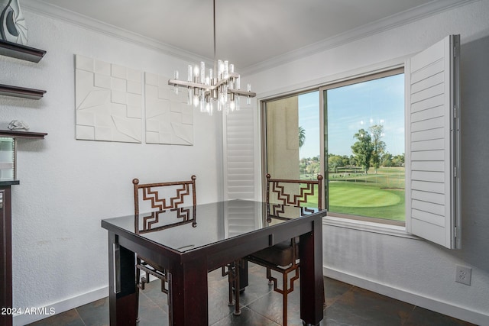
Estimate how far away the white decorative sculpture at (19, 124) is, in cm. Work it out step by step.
Edges: (7, 125), (28, 126)
True size ~ 15.1 cm
Size in the image = sqrt((28 - 7)**2 + (126 - 125)**2) = 21 px
Focal length ~ 250 px
Depth = focal length * true size / size in the image = 250 * 15.1 / 21 = 179.8 cm
